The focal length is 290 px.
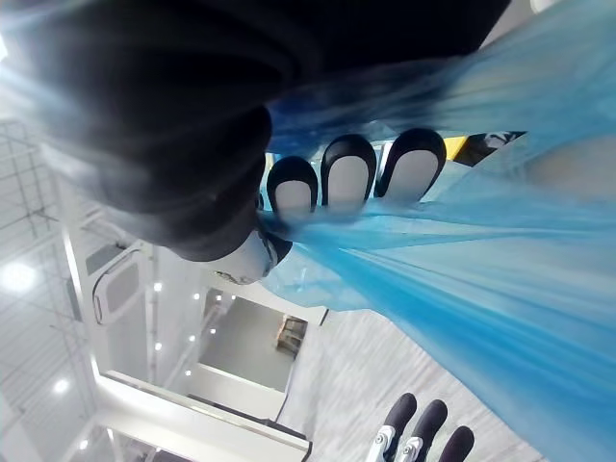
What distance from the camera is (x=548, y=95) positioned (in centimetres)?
7.3

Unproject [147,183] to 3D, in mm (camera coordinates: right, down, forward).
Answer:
(-23, -9, 44)

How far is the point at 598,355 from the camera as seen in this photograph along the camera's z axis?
7.6 centimetres

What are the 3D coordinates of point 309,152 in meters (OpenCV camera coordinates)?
(0.003, -0.025, 0.080)

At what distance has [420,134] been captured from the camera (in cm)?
7.7

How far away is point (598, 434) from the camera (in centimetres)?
7.9

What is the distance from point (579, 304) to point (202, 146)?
164 mm

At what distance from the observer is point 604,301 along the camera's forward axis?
12.5 centimetres

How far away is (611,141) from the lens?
9.3cm

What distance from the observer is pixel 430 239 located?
9.6cm

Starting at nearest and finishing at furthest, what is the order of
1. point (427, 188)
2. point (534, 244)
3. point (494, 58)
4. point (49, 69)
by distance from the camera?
point (49, 69), point (494, 58), point (427, 188), point (534, 244)

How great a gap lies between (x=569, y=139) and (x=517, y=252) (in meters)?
0.043

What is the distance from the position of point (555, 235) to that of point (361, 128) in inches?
5.22

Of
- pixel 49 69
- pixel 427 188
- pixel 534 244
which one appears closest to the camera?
pixel 49 69

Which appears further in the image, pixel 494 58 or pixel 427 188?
pixel 427 188

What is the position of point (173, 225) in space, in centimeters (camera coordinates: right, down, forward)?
(-2.4, -0.3, 5.5)

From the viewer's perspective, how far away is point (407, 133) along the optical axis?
3.05 inches

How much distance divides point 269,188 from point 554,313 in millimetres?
91

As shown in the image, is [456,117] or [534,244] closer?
[456,117]

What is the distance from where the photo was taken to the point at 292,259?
10.5cm

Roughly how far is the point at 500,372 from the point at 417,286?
3.6 centimetres

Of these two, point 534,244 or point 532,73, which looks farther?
point 534,244

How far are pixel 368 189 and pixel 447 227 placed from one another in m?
0.033
